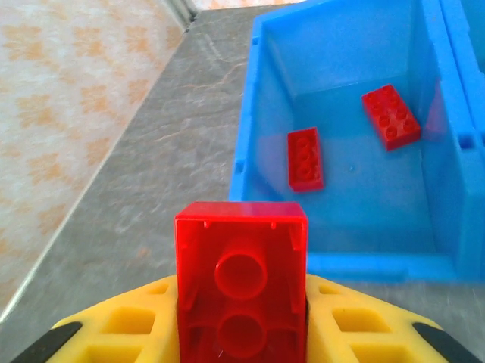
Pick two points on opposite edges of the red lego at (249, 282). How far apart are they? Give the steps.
Physical span ~ 3.3 cm
Edge pixels: (178, 282), (305, 282)
Span in pixels = 305 - 178 = 127 px
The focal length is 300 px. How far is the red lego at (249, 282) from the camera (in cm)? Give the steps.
Depth = focal length * physical span / span in pixels = 300 * 3.3 / 127 = 7.8 cm
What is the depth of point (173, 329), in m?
0.06
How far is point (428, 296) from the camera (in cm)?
23.2
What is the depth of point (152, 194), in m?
0.41
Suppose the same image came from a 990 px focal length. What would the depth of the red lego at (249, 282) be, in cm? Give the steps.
Depth = focal length * physical span / span in pixels = 990 * 3.3 / 127 = 25.7 cm
